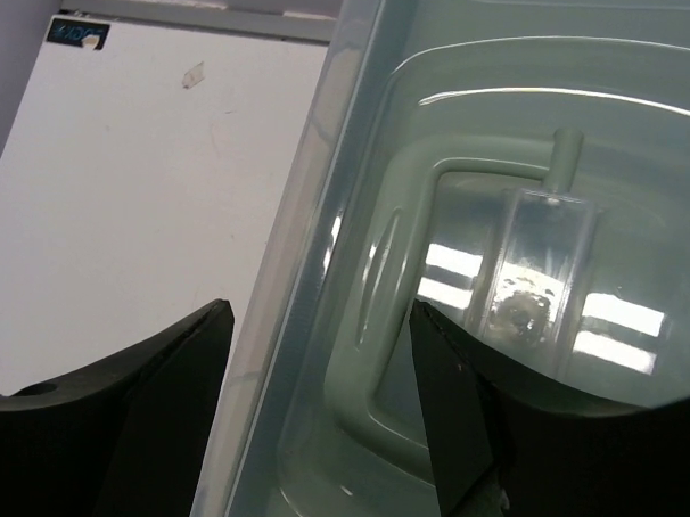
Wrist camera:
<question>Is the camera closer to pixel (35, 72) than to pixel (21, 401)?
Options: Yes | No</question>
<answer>No</answer>
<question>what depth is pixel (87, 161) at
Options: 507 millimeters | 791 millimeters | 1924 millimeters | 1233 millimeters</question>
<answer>507 millimeters</answer>
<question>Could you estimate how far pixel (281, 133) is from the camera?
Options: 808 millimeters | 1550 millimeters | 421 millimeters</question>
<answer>421 millimeters</answer>
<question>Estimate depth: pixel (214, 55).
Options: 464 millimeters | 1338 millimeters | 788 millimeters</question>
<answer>464 millimeters</answer>
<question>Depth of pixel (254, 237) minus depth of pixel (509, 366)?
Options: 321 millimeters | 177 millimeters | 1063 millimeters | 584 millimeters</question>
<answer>321 millimeters</answer>
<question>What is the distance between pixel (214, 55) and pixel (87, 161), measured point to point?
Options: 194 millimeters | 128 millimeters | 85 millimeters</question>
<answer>194 millimeters</answer>
